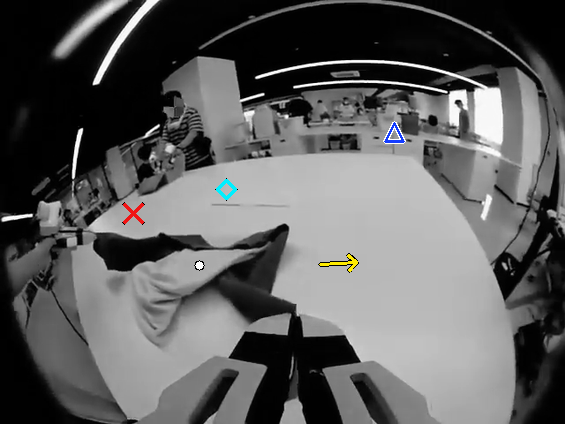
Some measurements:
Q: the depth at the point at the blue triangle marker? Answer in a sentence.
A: The z-distance from the camera to the point at the blue triangle marker is 71.6 inches.
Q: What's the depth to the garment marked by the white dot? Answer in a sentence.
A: The z-distance from the camera to the garment marked by the white dot is 10.8 inches.
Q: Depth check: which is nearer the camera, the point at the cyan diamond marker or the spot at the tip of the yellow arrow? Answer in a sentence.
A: Of the point at the cyan diamond marker and the spot at the tip of the yellow arrow, nearest the camera position is the spot at the tip of the yellow arrow.
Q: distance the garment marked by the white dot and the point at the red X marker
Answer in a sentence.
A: The direct distance between the garment marked by the white dot and the point at the red X marker works out to 33.7 inches.
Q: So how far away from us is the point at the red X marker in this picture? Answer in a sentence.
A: Looking through the camera, the point at the red X marker is about 29.2 inches away.
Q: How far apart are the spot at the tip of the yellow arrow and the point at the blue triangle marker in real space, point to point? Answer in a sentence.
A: The segment joining the spot at the tip of the yellow arrow and the point at the blue triangle marker has a length of 89.2 inches.
